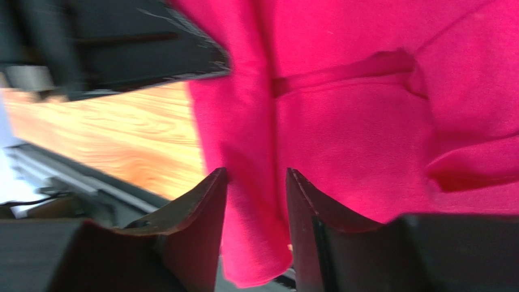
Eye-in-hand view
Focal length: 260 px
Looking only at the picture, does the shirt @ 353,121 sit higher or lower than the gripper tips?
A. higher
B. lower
A
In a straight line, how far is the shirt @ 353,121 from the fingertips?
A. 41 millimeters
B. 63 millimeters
B
